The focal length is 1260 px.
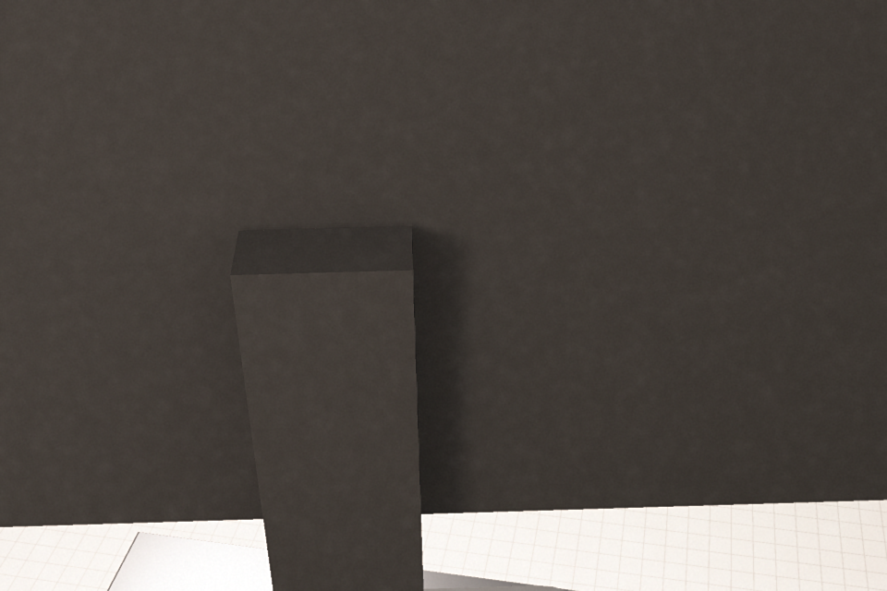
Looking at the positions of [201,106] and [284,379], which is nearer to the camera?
[201,106]

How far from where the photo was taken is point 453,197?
1.300 feet

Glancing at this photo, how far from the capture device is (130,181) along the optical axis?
39.0 centimetres

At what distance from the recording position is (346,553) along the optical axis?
1.476 feet

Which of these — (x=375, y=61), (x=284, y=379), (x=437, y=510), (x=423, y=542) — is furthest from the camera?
(x=423, y=542)

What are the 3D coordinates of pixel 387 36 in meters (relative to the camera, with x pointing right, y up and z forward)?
(-0.016, 0.075, 0.364)

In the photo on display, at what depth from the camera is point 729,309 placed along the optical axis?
0.42 meters

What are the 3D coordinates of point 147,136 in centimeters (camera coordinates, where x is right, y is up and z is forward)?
(-9.0, 4.8, 38.1)

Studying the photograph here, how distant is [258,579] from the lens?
64.8 centimetres

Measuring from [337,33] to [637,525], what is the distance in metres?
1.48

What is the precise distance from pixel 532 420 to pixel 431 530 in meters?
1.33

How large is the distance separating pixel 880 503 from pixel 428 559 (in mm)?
648

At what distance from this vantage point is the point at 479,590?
0.63 metres

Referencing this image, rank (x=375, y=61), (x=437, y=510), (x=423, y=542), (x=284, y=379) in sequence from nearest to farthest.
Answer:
(x=375, y=61) < (x=284, y=379) < (x=437, y=510) < (x=423, y=542)

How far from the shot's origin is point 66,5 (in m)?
0.36

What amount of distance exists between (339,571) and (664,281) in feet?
0.52

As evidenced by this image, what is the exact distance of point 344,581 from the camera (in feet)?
1.50

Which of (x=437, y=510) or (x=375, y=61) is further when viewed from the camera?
(x=437, y=510)

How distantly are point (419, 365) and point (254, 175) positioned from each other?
9.1 centimetres

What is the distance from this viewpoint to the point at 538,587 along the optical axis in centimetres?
62.8

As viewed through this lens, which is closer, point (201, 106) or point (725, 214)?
point (201, 106)

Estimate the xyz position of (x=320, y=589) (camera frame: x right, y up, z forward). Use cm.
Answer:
(-4.5, -10.8, 46.0)

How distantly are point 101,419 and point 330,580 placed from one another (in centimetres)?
10.1
